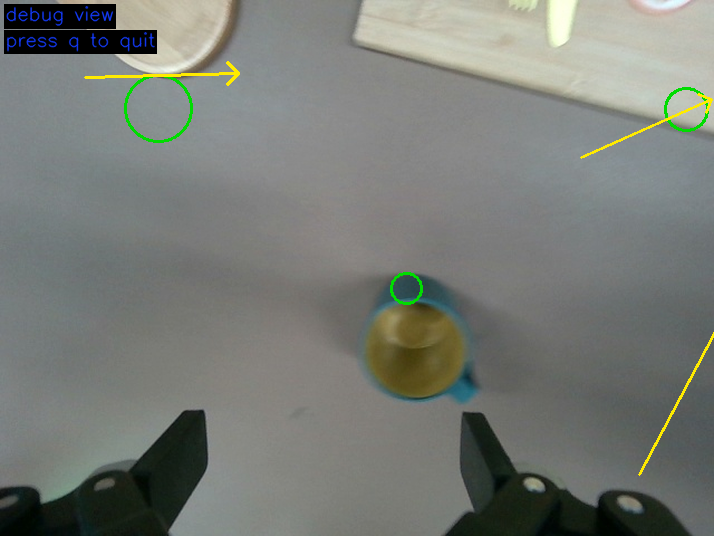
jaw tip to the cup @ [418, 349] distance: 25 centimeters
